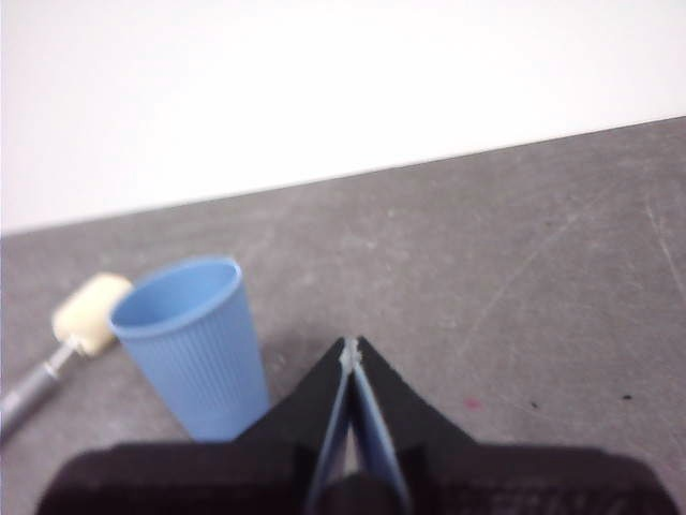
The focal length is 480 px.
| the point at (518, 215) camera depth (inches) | 20.3 |
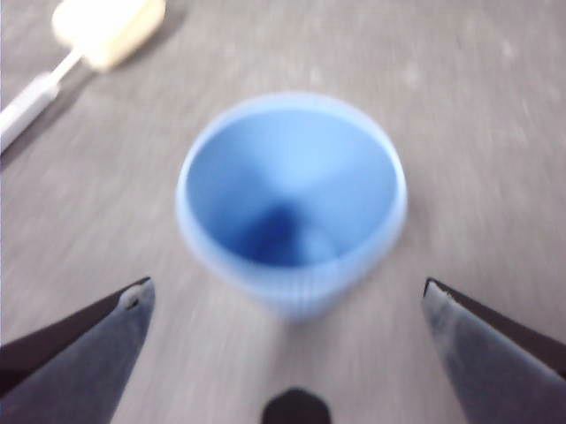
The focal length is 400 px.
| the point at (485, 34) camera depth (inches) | 12.8 |
